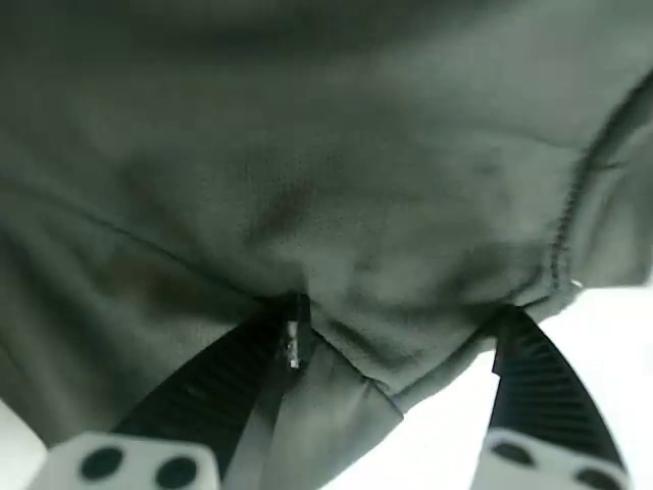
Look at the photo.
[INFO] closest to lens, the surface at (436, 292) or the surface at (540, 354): The surface at (540, 354)
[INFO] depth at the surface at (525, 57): 11.0cm
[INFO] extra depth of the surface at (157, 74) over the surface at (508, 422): 2.2cm
